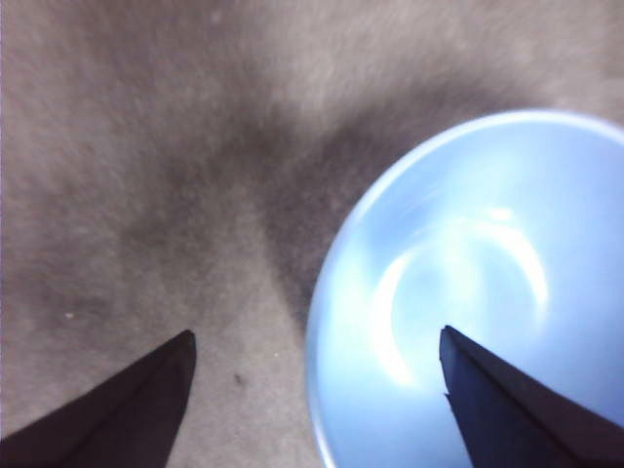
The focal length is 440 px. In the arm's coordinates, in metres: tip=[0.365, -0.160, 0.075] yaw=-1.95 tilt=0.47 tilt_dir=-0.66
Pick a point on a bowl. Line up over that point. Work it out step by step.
Bowl: pixel (487, 293)
Going straight down, the gripper lands at: (322, 340)
Error right in the picture: about 0.069 m
Error up in the picture: about 0.011 m
Picture right, in the arm's axes = (cos(yaw), sin(yaw)) = (cos(-1.95), sin(-1.95)) = (-0.370, -0.929)
Picture up, in the arm's axes = (-sin(yaw), cos(yaw)) = (0.929, -0.370)
Move = error right * picture right + error up * picture up = 0.069 * (-0.370, -0.929) + 0.011 * (0.929, -0.370) = (-0.015, -0.068) m
New position = tip + move = (0.365, -0.160) + (-0.015, -0.068) = (0.350, -0.228) m
Distance to move = sqrt((-0.015)^2 + (-0.068)^2) = 0.070 m
Already lined up (within 0.02 m)? 0.070 >= 0.02, so no
